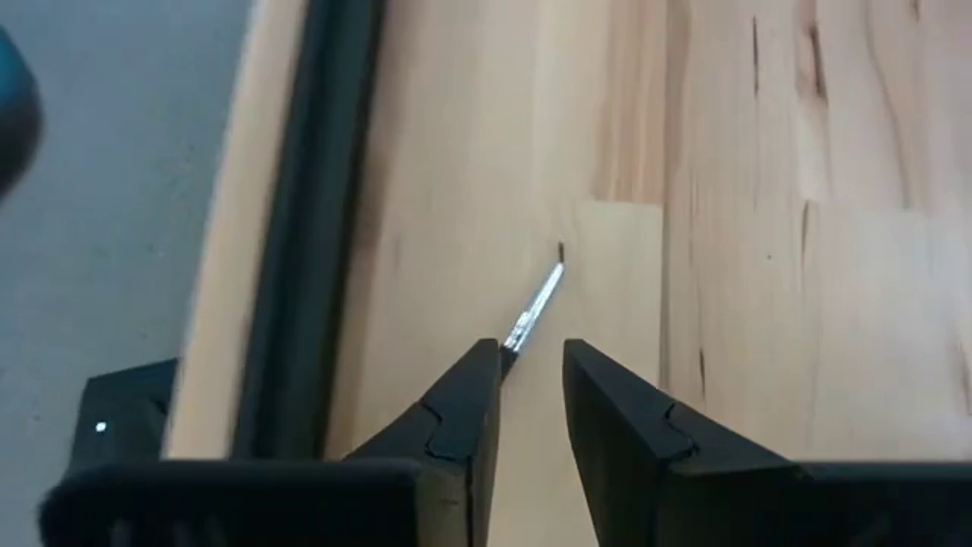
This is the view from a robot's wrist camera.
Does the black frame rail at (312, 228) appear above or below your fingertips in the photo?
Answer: above
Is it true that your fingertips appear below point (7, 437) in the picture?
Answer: no
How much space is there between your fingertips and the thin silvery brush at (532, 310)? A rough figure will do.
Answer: 36 millimetres
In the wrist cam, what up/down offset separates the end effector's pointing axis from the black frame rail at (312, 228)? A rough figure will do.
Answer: 21 millimetres up
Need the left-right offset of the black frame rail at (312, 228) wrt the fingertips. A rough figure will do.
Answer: 60 millimetres left
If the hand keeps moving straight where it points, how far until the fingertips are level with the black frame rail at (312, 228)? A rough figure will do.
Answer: 37 millimetres
